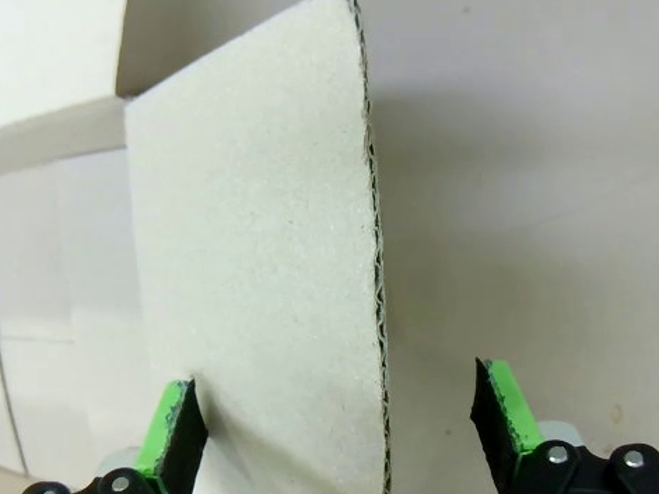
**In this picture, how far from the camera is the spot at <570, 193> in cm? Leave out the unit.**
23

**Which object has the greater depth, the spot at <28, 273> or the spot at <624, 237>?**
spot at <28, 273>

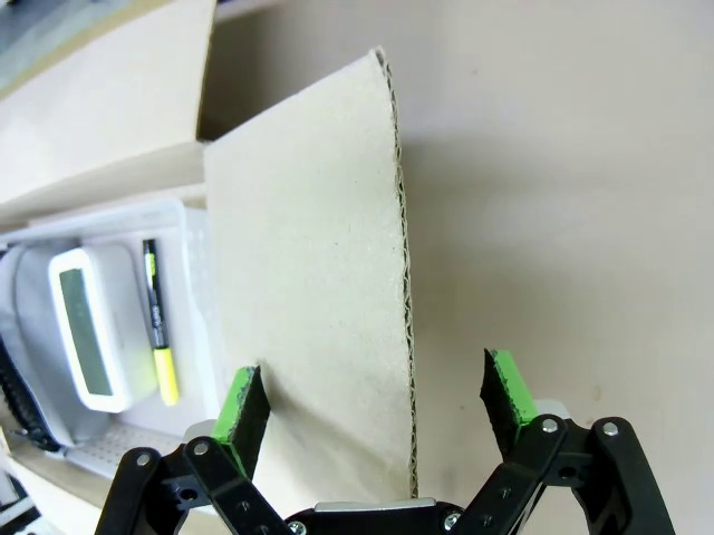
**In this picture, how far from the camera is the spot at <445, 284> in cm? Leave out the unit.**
25

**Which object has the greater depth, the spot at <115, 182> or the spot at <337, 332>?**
spot at <115, 182>

